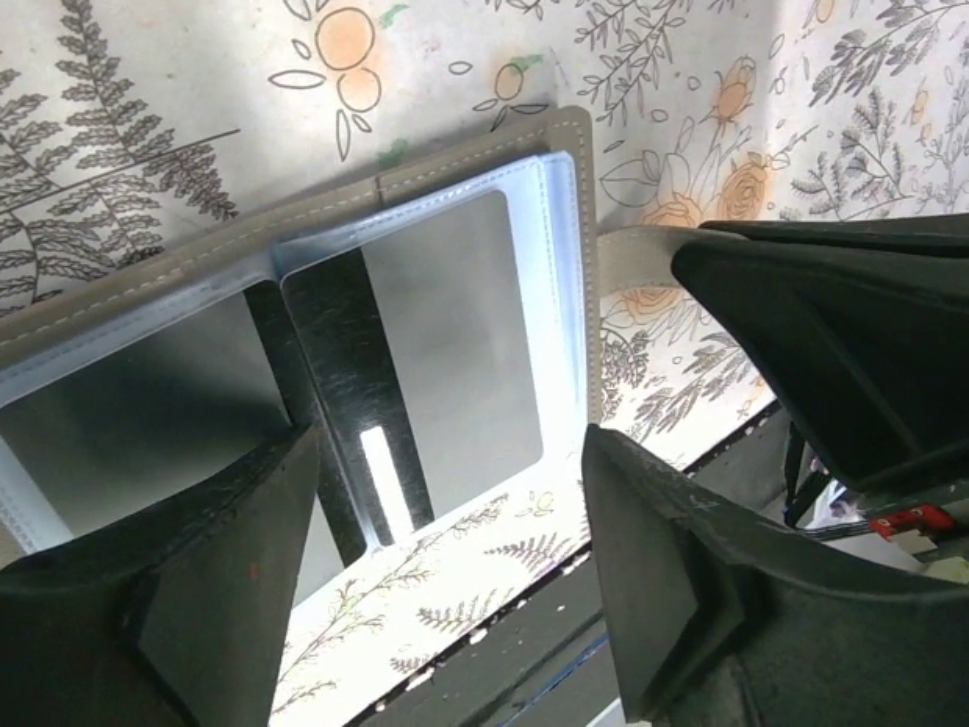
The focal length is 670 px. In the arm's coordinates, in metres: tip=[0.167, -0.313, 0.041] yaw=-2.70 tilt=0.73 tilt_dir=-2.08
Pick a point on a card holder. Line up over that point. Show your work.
Card holder: pixel (369, 316)
Going straight down, the gripper lands at: (399, 401)
Offset right in the picture ≈ -0.006 m
Offset up in the picture ≈ 0.024 m
Picture right, in the arm's axes = (cos(yaw), sin(yaw)) = (cos(-2.70), sin(-2.70)) = (-0.904, -0.427)
Picture up, in the arm's axes = (-sin(yaw), cos(yaw)) = (0.427, -0.904)
Move = offset right × picture right + offset up × picture up = -0.006 × (-0.904, -0.427) + 0.024 × (0.427, -0.904) = (0.016, -0.019) m
Goal = tip + move = (0.167, -0.313) + (0.016, -0.019) = (0.183, -0.332) m
Distance to move = √(0.016² + (-0.019)²) = 0.025 m
Lined up to begin with (within 0.02 m)? 0.025 ≥ 0.02, so no
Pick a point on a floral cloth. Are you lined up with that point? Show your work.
Floral cloth: pixel (52, 118)
Going straight down, the gripper lands at: (399, 401)
Offset right in the picture ≈ -0.058 m
Offset up in the picture ≈ 0.069 m
Picture right, in the arm's axes = (cos(yaw), sin(yaw)) = (cos(-2.70), sin(-2.70)) = (-0.904, -0.427)
Picture up, in the arm's axes = (-sin(yaw), cos(yaw)) = (0.427, -0.904)
Move = offset right × picture right + offset up × picture up = -0.058 × (-0.904, -0.427) + 0.069 × (0.427, -0.904) = (0.082, -0.038) m
Goal = tip + move = (0.167, -0.313) + (0.082, -0.038) = (0.249, -0.351) m
Distance to move = √(0.082² + (-0.038)²) = 0.090 m
Lined up (within 0.02 m)? 0.090 ≥ 0.02, so no
